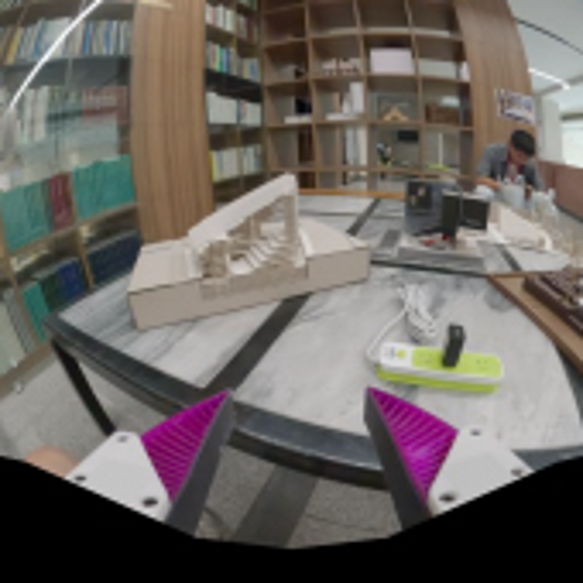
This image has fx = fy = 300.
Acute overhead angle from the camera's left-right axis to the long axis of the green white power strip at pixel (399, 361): 22 degrees
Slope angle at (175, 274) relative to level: 1 degree
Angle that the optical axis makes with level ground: 27 degrees
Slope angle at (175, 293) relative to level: 84 degrees
